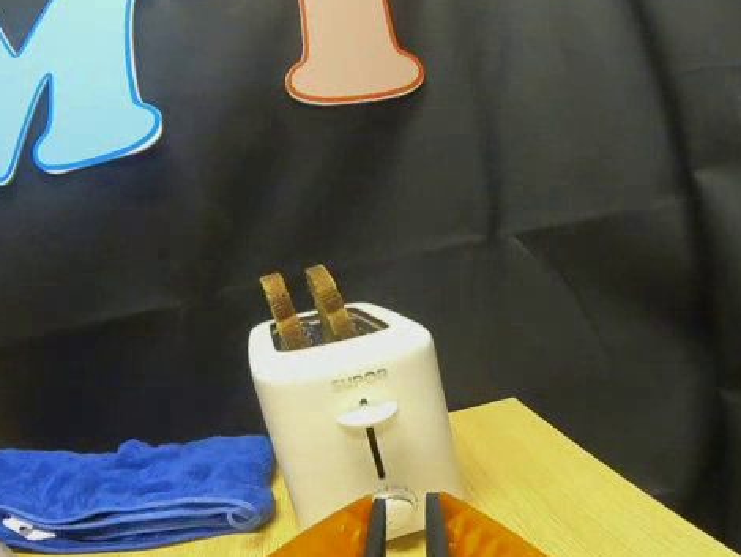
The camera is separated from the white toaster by 11.4 inches.
